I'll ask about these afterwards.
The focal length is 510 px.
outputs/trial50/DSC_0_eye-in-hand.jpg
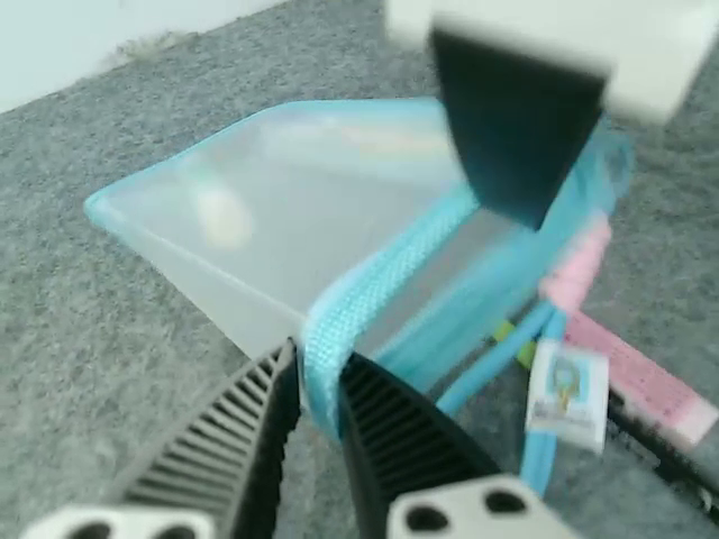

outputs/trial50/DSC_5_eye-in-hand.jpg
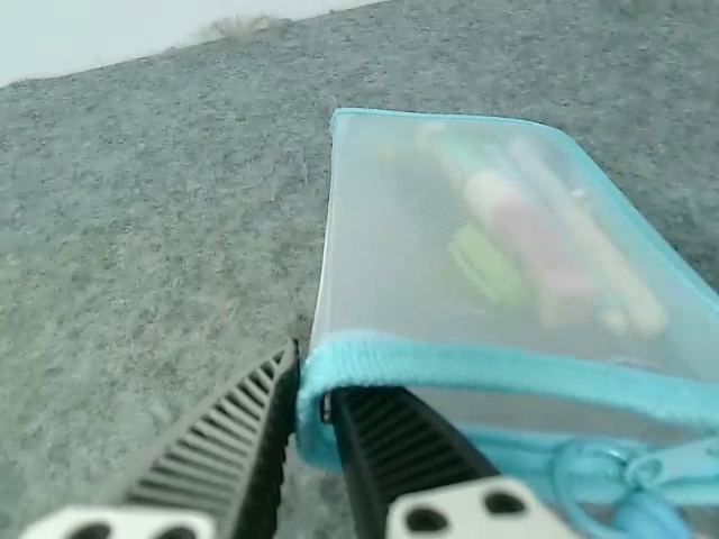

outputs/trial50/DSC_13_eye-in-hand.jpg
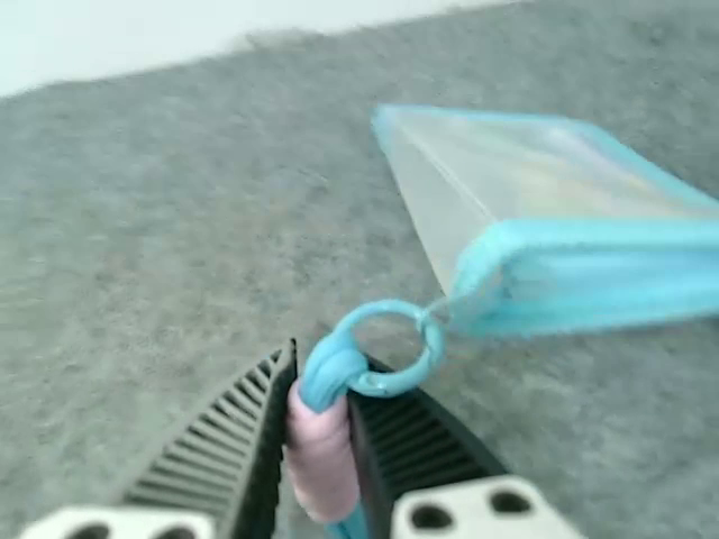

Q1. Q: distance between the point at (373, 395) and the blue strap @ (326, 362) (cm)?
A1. 1.3 centimetres

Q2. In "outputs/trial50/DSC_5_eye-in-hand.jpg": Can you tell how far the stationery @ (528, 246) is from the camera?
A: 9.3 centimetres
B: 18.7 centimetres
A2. B

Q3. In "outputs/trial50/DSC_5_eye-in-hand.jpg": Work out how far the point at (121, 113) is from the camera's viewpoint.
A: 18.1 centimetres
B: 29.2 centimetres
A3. B

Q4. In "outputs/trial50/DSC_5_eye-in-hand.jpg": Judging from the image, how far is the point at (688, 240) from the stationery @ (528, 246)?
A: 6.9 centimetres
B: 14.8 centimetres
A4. A

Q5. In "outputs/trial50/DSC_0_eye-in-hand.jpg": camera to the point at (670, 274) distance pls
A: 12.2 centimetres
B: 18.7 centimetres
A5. B

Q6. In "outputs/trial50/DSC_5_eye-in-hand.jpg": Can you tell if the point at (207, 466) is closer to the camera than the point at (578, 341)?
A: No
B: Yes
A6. B

